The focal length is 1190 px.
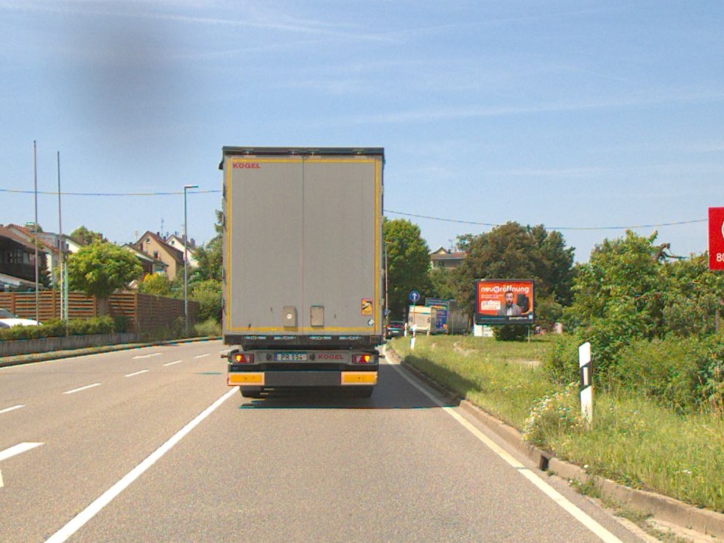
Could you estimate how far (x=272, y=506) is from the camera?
31.1 ft

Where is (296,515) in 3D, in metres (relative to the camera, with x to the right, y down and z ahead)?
(-0.51, 1.79, 9.06)

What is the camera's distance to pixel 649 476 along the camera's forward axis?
9.81 metres

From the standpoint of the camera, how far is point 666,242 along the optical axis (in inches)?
1174

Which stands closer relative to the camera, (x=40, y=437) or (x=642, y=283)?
(x=40, y=437)

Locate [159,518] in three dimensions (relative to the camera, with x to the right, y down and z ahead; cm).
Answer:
(-151, 176, 880)

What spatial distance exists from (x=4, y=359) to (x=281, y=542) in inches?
1144

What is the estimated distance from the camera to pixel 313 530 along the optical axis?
8478 millimetres

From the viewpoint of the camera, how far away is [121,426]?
1574 centimetres

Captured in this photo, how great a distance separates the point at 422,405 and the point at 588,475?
8.59 meters

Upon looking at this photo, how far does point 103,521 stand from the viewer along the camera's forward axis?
8637 mm

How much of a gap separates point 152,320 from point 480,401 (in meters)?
41.6

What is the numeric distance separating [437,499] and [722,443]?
10.0 feet

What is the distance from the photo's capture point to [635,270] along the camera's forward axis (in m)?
29.0

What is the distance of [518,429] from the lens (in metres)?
14.5

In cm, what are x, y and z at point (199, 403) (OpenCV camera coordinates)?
(-274, 212, 1999)

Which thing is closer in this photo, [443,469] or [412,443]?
[443,469]

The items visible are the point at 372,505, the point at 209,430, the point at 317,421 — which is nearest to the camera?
the point at 372,505

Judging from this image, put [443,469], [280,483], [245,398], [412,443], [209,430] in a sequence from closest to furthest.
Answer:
[280,483]
[443,469]
[412,443]
[209,430]
[245,398]

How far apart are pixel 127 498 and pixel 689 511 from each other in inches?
178

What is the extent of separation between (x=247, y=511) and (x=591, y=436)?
3.97 m

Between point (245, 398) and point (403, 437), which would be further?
point (245, 398)

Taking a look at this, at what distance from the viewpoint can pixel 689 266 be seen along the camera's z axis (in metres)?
29.5
